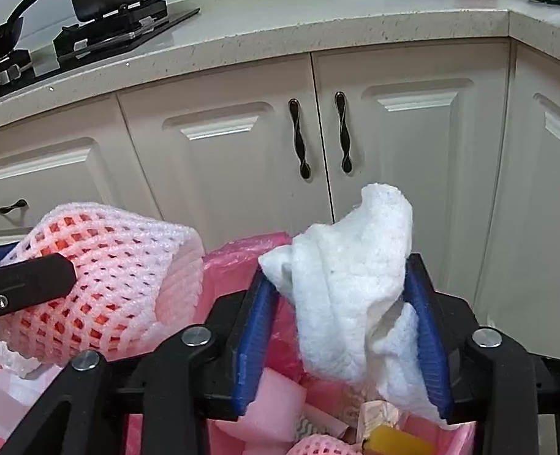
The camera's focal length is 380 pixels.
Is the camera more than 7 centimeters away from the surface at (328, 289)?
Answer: yep
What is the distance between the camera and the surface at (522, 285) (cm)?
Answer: 55.2 centimeters
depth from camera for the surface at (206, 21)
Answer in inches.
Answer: 23.8 inches
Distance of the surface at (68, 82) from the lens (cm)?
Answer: 46.5 centimeters
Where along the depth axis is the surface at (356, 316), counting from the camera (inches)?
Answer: 3.7 inches
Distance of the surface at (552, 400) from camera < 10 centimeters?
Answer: yep
